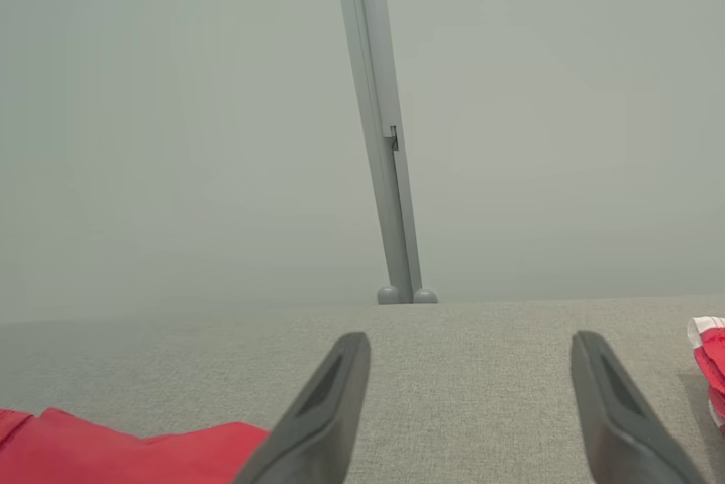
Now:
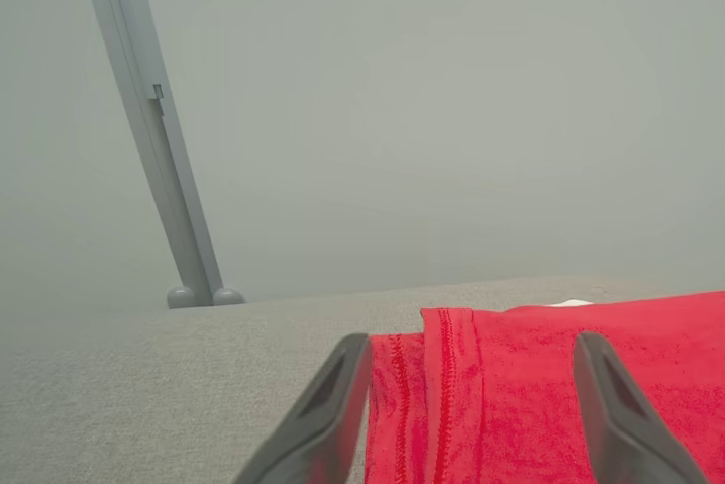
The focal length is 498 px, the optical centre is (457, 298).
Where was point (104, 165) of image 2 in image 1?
[345, 188]
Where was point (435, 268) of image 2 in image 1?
[603, 282]
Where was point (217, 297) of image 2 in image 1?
[416, 296]
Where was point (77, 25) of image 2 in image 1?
[338, 82]
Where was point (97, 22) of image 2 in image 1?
[353, 79]
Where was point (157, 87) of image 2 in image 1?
[393, 128]
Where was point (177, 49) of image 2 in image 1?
[411, 98]
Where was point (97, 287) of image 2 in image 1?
[327, 283]
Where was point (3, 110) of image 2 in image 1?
[279, 146]
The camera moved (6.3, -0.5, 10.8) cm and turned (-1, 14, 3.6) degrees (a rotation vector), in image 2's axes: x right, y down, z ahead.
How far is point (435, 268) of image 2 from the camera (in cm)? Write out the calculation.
In image 1: (603, 282)
Lens distortion: small
With the camera's turn undone = (603, 282) rotated by (1, -14, -3.6) degrees = (476, 269)
Parallax in x = 476 - 435 = 41 px
Pixels from centre = 476 - 457 = 19 px
Depth = (focal length · move right - pixels from centre · move ahead) / parallax = (498 · 6.3 - 19 · 10.8) / 41 = (3137.4 - 205.2) / 41 = 2932.2 / 41 = 71.5 cm
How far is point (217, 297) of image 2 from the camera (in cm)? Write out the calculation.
In image 1: (416, 296)
Lens distortion: small
With the camera's turn undone = (416, 296) rotated by (1, -14, -3.6) degrees = (288, 294)
Parallax in x = 288 - 217 = 71 px
Pixels from centre = 288 - 457 = -169 px
Depth = (focal length · move right - pixels from centre · move ahead) / parallax = (498 · 6.3 - (-169) · 10.8) / 71 = (3137.4 - (-1825.2)) / 71 = 4962.6 / 71 = 69.9 cm
